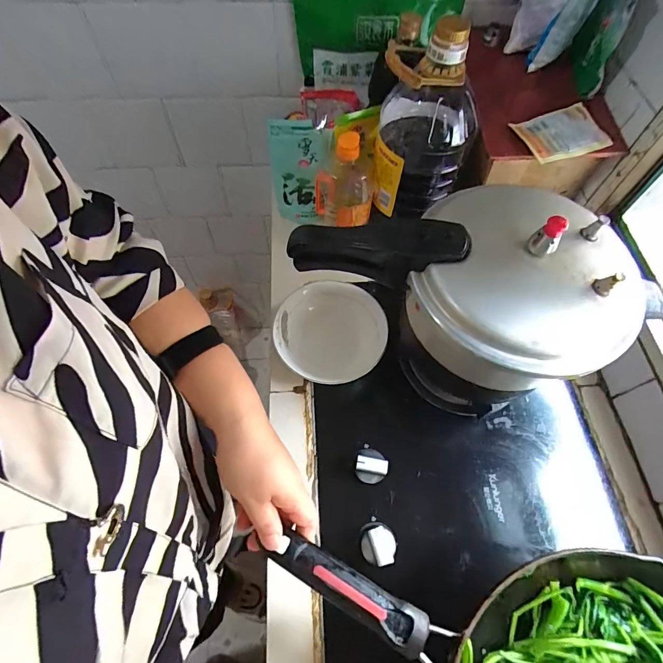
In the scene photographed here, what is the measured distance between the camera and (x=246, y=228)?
39.75 inches

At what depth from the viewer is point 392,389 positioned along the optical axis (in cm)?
58.9

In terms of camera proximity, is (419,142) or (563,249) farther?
(419,142)

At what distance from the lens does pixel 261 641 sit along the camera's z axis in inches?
40.22

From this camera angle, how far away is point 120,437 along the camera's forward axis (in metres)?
0.21

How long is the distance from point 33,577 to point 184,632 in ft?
0.78

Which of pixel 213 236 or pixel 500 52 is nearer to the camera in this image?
pixel 500 52

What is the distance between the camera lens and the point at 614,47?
52.8 cm

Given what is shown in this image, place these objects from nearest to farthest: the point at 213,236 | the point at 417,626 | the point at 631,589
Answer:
1. the point at 417,626
2. the point at 631,589
3. the point at 213,236

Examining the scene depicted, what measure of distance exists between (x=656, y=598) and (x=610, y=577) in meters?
0.04

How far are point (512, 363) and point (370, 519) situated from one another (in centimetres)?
28.4

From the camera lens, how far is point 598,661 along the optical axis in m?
0.37

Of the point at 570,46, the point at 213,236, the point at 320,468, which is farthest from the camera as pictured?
the point at 213,236

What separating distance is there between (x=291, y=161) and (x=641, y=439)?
67.2 centimetres

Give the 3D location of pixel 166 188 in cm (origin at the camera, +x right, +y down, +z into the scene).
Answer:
(-38.8, -33.6, 90.0)

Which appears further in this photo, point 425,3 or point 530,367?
point 425,3

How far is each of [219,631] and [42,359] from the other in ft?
3.86

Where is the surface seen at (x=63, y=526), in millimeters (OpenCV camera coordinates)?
(-127, 92, 181)

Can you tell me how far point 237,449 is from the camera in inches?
12.41

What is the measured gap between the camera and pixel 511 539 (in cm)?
49.6

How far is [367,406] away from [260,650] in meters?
0.87

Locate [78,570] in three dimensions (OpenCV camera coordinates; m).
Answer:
(-0.125, 0.118, 0.190)

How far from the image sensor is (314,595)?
0.47m
